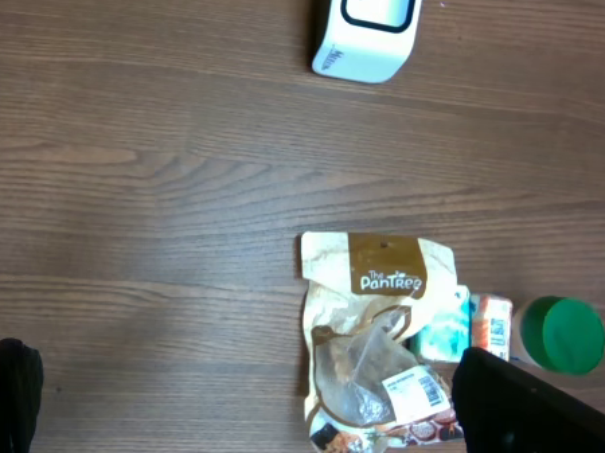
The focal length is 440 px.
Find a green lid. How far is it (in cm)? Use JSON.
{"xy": [561, 323], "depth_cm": 37.9}
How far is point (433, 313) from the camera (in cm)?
41.9
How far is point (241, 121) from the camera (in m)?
0.445
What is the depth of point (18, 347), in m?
0.092
